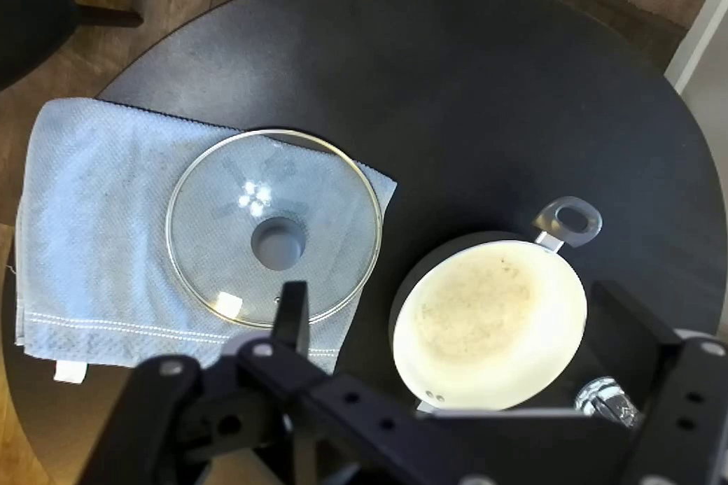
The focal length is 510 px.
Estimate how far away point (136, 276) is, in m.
0.639
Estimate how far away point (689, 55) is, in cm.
144.0
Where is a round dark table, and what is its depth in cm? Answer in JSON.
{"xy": [498, 104], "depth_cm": 62.9}
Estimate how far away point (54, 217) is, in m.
0.599
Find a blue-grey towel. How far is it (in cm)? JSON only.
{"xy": [92, 232], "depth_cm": 61.2}
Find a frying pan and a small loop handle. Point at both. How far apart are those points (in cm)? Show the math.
Frying pan: pixel (490, 325), depth ≈ 75.0 cm
Small loop handle: pixel (570, 221), depth ≈ 67.3 cm
Offset across the image ≈ 17.0 cm
Depth offset = 75.0 - 67.3 = 7.7 cm
Distance = sqrt(offset across the image^2 + depth offset^2) = sqrt(17.0^2 + 7.7^2) = 18.7 cm
